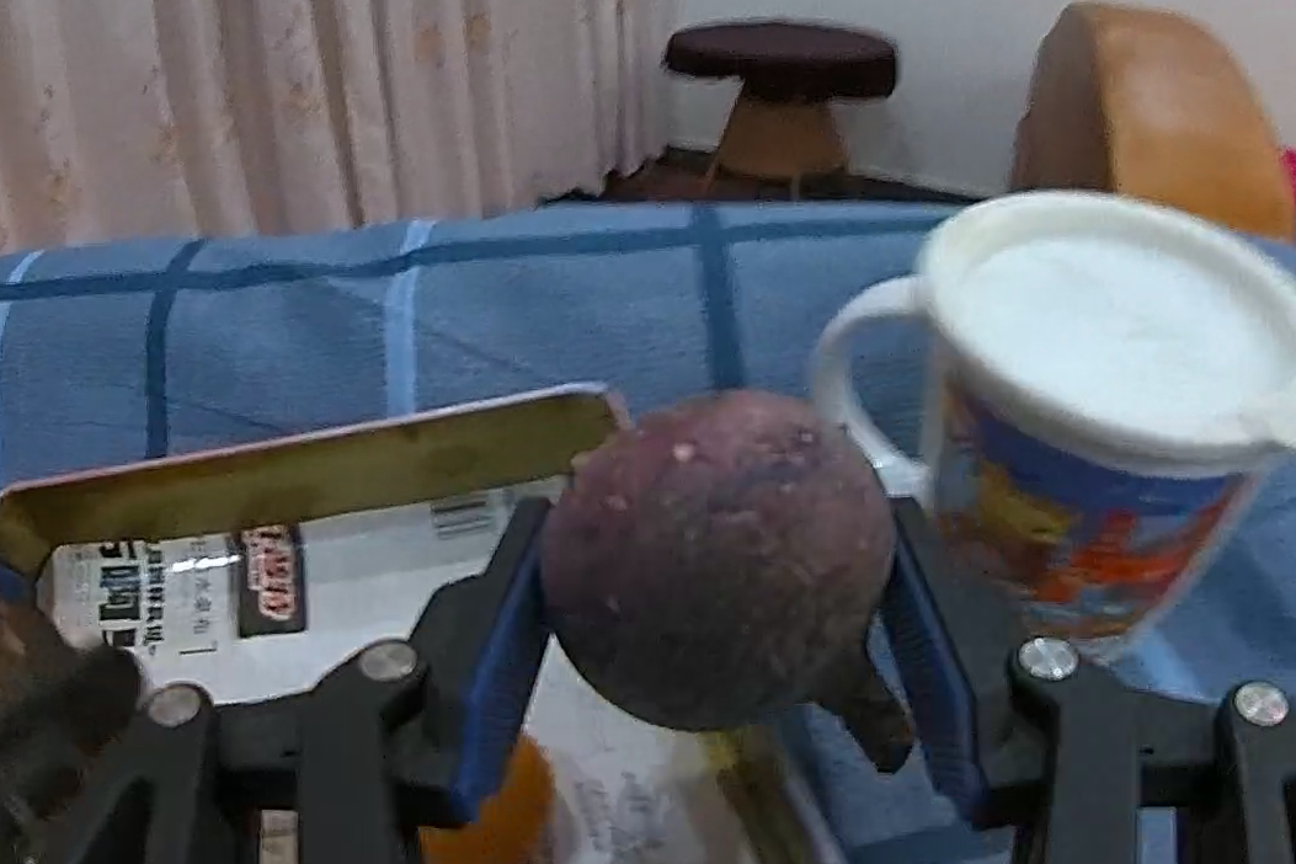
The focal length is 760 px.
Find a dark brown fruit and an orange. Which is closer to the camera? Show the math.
Dark brown fruit: at (718, 553), depth ~ 8.5 cm
Orange: at (478, 859), depth ~ 11.3 cm
Comparison: 8.5 < 11.3
Answer: dark brown fruit
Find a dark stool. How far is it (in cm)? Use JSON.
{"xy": [793, 70], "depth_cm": 177.7}
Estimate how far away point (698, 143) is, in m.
2.552
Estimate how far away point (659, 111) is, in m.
2.451
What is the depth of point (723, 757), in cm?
15.0
